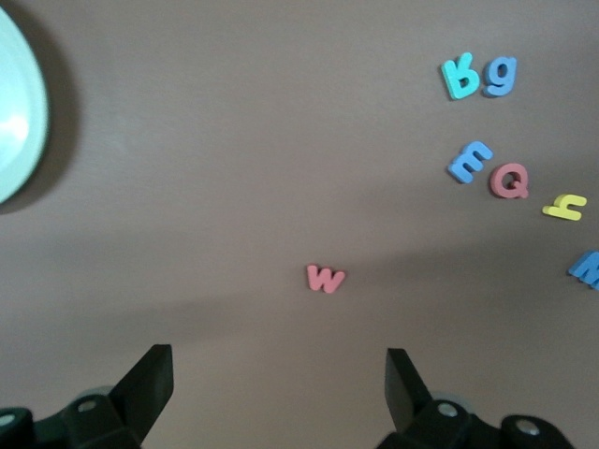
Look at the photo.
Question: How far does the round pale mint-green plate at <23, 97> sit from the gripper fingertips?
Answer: 316 mm

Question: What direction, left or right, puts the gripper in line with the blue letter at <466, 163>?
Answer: right

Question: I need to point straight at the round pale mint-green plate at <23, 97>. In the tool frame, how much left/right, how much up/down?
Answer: 225 mm left, 160 mm up

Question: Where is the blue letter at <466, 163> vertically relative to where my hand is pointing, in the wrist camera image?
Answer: 107 mm up

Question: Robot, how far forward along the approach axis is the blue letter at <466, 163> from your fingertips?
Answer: 181 mm

